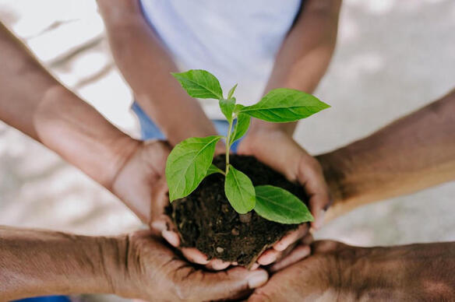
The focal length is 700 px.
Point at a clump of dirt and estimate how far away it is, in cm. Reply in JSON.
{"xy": [223, 222], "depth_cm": 64.8}
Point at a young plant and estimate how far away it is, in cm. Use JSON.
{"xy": [236, 181], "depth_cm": 59.3}
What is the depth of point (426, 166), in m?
0.78
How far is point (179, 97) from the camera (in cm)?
78.8
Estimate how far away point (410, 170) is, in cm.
78.2
